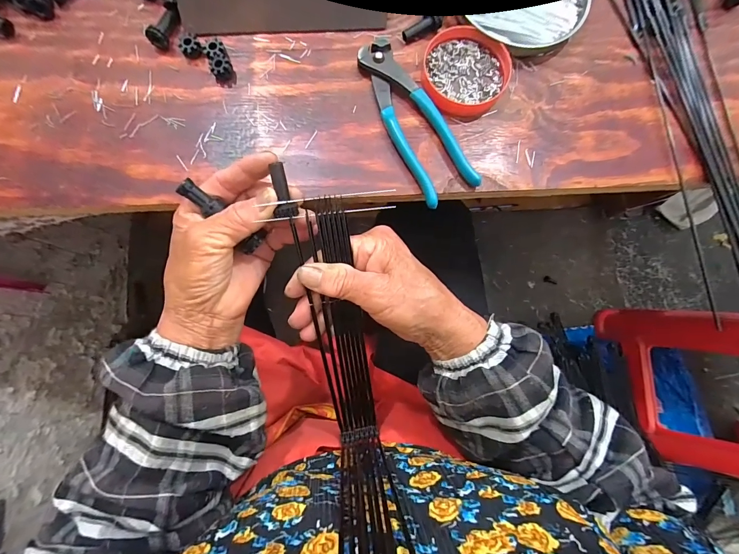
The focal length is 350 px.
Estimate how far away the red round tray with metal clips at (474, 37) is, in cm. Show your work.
Edges: (466, 25), (466, 120)
Physical size parallel to the image plane ~ 9.0 cm
Size in the image = 120 - 25 = 95 px
Depth = focal length * physical size / size in the image = 350 * 9.0 / 95 = 33.2 cm
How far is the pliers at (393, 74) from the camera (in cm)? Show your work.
Edges: (387, 39), (470, 186)
Physical size parallel to the image plane ~ 15.3 cm
Size in the image = sqrt((470 - 387)**2 + (186 - 39)**2) = 169 px
Depth = focal length * physical size / size in the image = 350 * 15.3 / 169 = 31.7 cm
